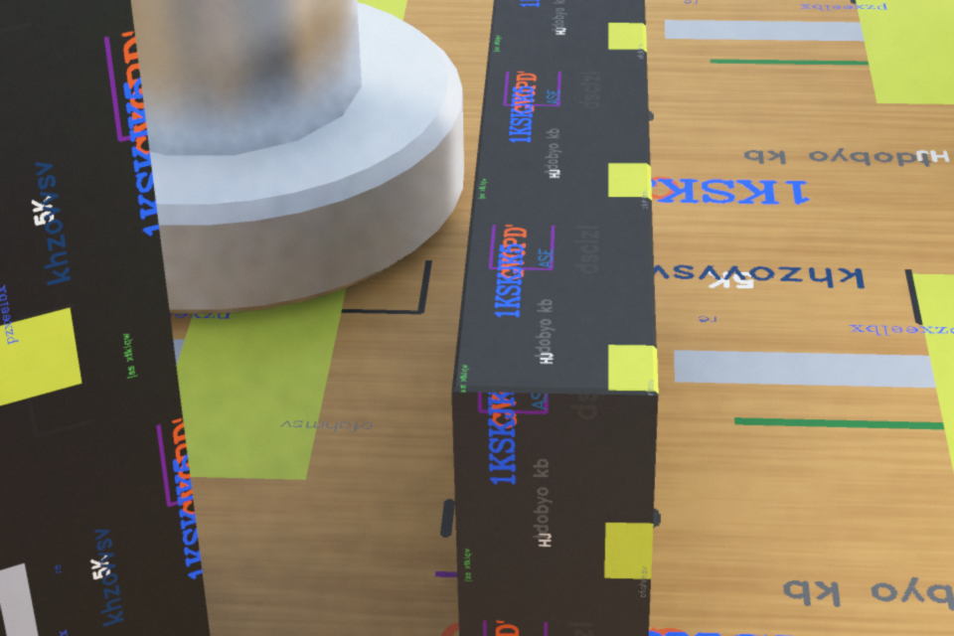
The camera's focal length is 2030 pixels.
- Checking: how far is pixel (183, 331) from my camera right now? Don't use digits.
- Fifty-five centimetres.
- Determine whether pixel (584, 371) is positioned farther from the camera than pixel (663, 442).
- No.
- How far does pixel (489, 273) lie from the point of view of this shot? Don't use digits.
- Forty centimetres.
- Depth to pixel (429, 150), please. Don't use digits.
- Fifty-seven centimetres.
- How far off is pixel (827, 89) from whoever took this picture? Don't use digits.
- Sixty-six centimetres.
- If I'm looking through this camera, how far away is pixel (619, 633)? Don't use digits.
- Forty centimetres.
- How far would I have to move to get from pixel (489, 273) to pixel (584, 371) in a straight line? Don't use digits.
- Four centimetres.
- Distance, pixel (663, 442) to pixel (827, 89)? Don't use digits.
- Twenty centimetres.
